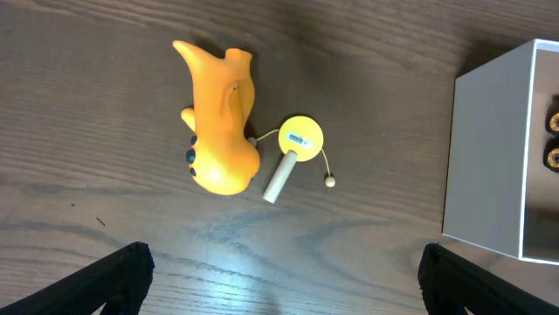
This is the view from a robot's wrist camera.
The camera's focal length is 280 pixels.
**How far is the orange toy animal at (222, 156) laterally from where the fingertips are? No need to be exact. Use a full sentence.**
Lining my fingers up with the orange toy animal at (222, 156) takes a sideways move of 5 centimeters to the left.

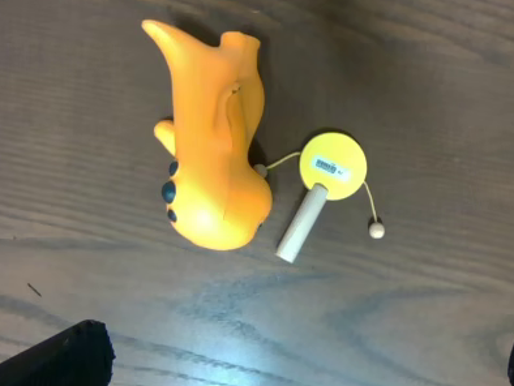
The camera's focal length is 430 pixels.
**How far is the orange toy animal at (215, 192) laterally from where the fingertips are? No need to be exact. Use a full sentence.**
Lining my fingers up with the orange toy animal at (215, 192) takes a sideways move of 5 centimeters to the left.

